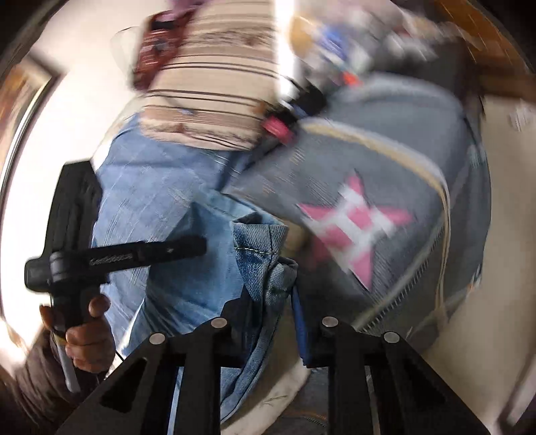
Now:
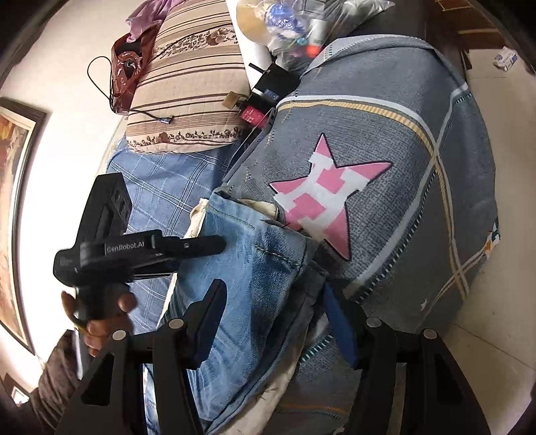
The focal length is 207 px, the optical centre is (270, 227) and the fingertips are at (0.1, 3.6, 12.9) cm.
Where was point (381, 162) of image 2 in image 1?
[406, 211]
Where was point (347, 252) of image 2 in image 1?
[370, 285]
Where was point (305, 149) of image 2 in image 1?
[335, 179]
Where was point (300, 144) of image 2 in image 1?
[330, 172]
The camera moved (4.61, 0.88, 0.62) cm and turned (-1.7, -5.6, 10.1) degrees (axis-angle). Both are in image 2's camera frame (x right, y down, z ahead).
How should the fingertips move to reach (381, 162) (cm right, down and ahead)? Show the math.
Match in image 1: (406, 211)
Lens distortion: too large to triangulate
Depth by eye ≈ 11.4 cm
Right of the camera ≈ 7.2 cm
Down from the camera ≈ -4.2 cm
Offset = (right, down, depth) - fingertips = (7.2, -4.2, 11.4) - (0.1, 3.6, 12.9) = (7.1, -7.8, -1.5) cm
Between the fingers? no
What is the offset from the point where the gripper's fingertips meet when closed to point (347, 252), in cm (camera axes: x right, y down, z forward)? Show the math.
Match in image 1: (370, 285)
Lens distortion: too large to triangulate
Depth by eye ≈ 11.8 cm
Right of the camera ≈ 4.7 cm
Down from the camera ≈ 1.5 cm
Offset = (right, down, depth) - fingertips = (4.7, 1.5, 11.8) - (0.1, 3.6, 12.9) = (4.6, -2.1, -1.1) cm
Between the fingers? no
